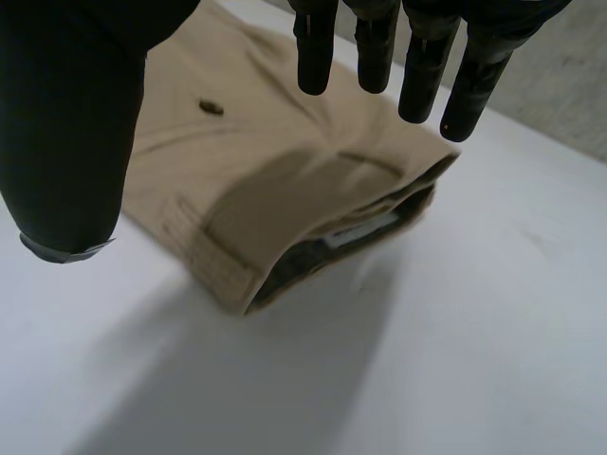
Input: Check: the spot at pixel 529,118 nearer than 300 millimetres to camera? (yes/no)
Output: No.
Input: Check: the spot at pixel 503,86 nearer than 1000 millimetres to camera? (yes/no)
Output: Yes.
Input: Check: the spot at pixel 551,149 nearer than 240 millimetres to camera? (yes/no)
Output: No.
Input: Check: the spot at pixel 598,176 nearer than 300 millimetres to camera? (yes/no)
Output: No.
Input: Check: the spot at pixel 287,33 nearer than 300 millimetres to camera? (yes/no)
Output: No.
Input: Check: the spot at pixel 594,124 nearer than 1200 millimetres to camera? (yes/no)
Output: Yes.
